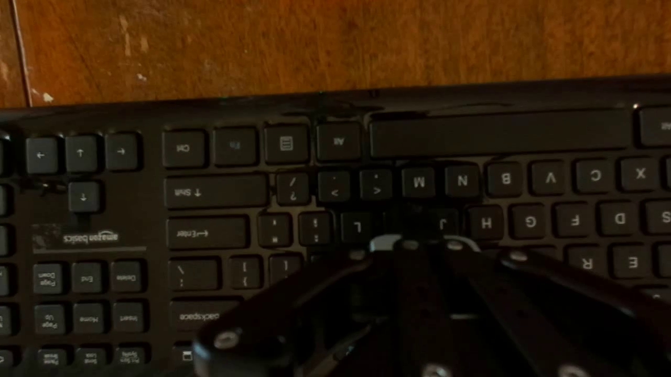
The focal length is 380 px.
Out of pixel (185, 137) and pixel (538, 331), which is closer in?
pixel (538, 331)
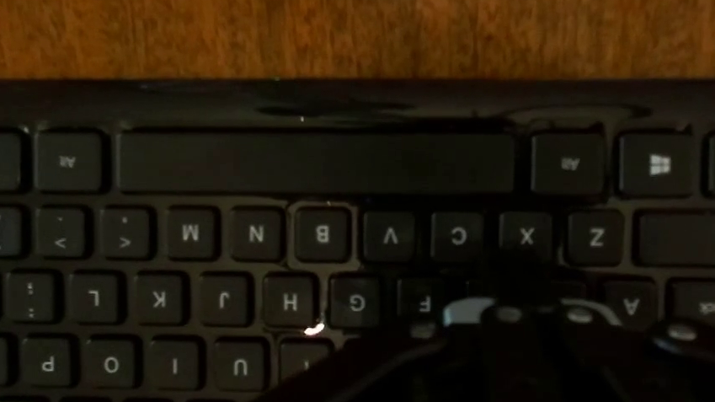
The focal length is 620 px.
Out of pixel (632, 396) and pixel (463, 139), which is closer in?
pixel (632, 396)
